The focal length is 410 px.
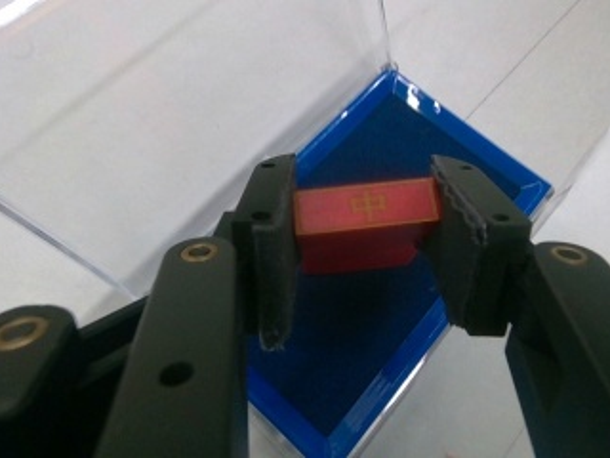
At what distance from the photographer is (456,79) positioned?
0.622 feet

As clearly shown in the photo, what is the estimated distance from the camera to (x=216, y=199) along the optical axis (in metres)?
0.171

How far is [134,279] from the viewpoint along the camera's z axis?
0.529 feet

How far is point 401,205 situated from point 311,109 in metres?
0.099

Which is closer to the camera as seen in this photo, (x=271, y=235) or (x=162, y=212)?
(x=271, y=235)

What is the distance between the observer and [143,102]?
0.187 metres

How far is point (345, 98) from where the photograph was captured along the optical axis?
18.7 centimetres

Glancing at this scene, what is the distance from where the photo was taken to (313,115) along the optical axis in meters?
0.184

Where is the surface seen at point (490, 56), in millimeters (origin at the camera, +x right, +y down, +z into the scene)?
(90, -84, 194)

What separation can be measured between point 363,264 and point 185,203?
85 millimetres

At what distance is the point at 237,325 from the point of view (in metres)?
0.064

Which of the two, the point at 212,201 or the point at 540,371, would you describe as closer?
the point at 540,371

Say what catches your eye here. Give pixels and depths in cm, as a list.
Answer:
- small red block (365, 210): 9.9 cm

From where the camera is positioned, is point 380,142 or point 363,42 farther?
point 363,42

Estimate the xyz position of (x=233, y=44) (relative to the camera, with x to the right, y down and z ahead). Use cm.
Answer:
(-3.4, -8.7, 19.7)

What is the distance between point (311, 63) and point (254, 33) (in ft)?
0.107

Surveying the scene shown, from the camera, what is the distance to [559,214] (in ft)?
0.544
